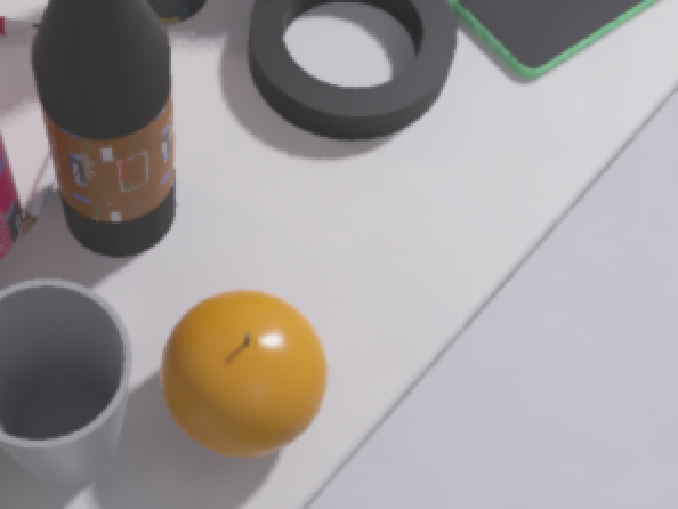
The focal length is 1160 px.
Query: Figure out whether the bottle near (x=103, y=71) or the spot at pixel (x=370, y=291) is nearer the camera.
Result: The bottle near (x=103, y=71).
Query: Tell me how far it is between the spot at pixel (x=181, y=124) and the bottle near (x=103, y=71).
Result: 175 mm.
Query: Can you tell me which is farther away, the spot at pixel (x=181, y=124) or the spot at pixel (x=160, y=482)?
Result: The spot at pixel (x=181, y=124).
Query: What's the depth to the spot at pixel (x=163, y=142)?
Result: 525 mm.
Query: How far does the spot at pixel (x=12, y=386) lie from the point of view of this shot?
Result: 527 mm.
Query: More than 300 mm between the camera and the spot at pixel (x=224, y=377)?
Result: Yes.
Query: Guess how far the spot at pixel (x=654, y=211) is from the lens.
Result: 1626 mm.
